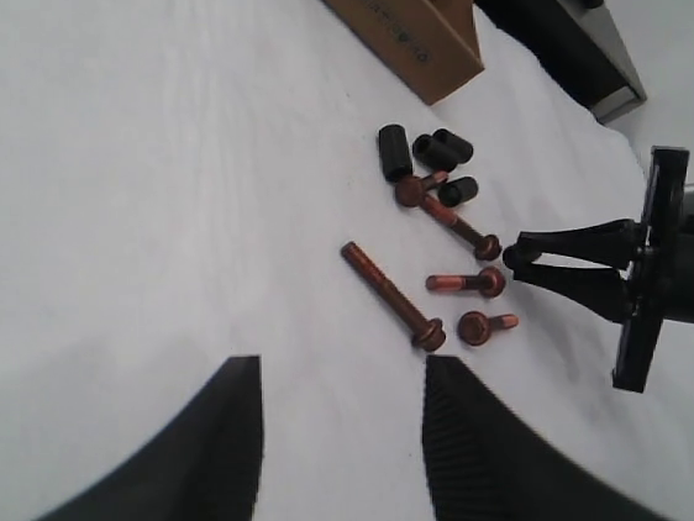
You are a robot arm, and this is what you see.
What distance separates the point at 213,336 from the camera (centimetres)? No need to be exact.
23 cm
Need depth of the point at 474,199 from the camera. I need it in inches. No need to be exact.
18 in
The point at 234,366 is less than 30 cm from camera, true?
Yes
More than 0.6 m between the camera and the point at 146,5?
No
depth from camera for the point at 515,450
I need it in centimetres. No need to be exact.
8 cm
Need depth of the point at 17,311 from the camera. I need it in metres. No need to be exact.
0.18 m
